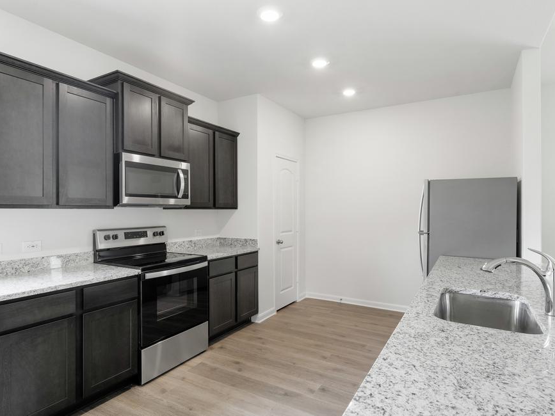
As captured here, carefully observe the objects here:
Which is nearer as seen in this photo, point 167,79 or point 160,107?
point 160,107

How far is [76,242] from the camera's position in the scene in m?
2.73

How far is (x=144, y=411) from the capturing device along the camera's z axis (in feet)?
7.33

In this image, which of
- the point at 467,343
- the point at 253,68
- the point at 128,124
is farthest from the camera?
the point at 253,68

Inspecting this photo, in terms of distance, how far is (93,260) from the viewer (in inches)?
111

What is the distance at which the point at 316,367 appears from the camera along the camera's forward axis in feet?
9.41

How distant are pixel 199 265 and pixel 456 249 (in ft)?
8.04

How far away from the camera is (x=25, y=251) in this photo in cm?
243

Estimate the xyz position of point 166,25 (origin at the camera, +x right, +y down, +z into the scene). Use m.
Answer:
(-0.82, -1.36, 2.50)

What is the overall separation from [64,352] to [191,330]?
108cm

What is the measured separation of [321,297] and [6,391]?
3.77 metres

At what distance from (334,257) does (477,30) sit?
3193 mm

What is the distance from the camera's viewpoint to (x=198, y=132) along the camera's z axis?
11.8 ft

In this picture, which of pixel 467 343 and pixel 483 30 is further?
pixel 483 30

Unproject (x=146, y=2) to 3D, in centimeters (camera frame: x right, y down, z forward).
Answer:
(-86, -135, 222)

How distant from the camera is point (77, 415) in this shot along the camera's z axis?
2.19 metres

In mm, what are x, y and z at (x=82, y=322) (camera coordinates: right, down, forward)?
(-1258, 743, 2187)

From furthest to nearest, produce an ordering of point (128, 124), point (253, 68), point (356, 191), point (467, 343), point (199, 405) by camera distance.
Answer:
point (356, 191) → point (253, 68) → point (128, 124) → point (199, 405) → point (467, 343)

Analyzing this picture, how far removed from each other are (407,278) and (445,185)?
1515mm

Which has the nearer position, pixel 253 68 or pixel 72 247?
pixel 72 247

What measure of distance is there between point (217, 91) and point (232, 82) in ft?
1.23

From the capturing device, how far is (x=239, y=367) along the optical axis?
9.43 feet

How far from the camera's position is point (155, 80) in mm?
3470
